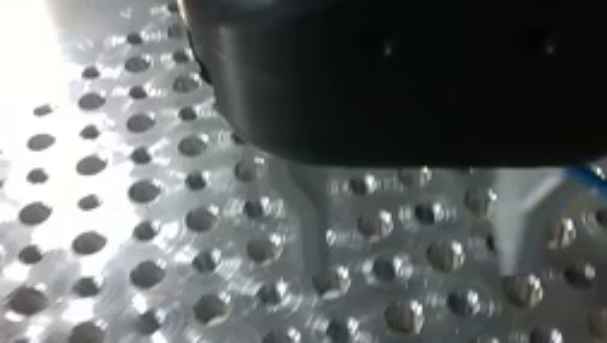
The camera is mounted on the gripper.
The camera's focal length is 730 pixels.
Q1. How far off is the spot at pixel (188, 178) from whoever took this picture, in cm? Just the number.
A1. 20.5

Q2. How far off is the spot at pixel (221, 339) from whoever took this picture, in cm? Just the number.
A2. 16.6

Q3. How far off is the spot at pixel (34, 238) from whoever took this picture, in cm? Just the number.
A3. 19.5

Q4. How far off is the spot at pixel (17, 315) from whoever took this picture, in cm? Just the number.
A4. 17.9

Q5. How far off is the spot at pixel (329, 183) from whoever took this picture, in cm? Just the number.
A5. 19.7

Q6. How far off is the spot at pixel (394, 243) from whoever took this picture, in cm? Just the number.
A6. 18.0

